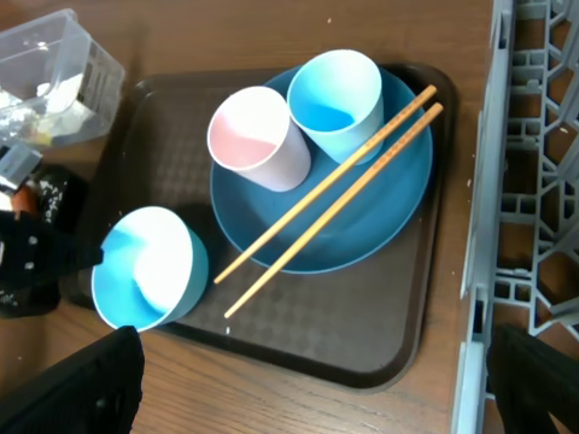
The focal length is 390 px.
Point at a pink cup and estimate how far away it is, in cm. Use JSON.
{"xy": [257, 146], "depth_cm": 37.4}
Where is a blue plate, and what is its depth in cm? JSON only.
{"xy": [250, 206], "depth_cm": 38.5}
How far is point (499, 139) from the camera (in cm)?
23.5
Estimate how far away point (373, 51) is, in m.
0.412
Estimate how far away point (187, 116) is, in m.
0.476
